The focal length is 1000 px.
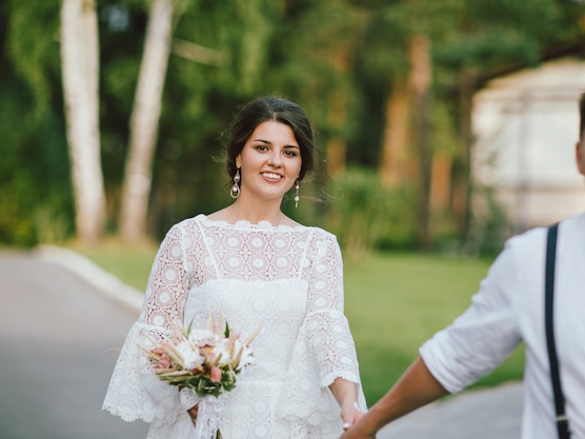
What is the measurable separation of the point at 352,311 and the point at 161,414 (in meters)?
10.1

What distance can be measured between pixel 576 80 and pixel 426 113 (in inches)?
321

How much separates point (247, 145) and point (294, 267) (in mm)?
482

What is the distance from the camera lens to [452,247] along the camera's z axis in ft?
102

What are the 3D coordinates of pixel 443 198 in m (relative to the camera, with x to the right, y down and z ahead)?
(7.83, -1.09, 51.87)

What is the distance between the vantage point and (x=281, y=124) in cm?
361

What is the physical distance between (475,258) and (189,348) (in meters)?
23.4

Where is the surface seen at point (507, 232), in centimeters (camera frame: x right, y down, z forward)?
(560, 33, 2602)

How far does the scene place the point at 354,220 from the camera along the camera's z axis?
2260 cm

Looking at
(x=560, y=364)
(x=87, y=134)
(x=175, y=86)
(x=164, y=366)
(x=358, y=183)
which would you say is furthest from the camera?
(x=175, y=86)

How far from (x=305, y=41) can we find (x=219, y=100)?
365 centimetres

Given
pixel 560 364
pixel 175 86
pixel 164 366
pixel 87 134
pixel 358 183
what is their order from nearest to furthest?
pixel 560 364 → pixel 164 366 → pixel 358 183 → pixel 87 134 → pixel 175 86

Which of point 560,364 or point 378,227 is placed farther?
point 378,227

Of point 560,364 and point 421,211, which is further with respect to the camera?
point 421,211

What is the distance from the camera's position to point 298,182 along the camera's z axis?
3.87 m

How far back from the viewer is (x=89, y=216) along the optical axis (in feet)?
87.5

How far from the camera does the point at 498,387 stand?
8688mm

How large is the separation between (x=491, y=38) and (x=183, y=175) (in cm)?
1591

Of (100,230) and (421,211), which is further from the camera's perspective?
(421,211)

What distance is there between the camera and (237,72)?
28.7m

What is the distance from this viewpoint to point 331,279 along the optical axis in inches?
139

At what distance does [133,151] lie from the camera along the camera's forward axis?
2697cm

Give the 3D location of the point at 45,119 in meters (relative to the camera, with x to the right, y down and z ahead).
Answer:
(-7.10, -2.88, 28.83)
